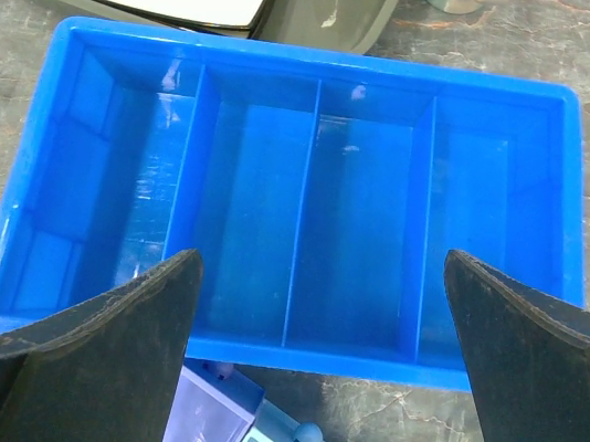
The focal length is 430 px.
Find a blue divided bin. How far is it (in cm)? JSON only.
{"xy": [323, 176], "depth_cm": 34.5}
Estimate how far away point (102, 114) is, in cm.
32.3
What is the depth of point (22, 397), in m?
0.062
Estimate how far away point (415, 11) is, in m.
0.390
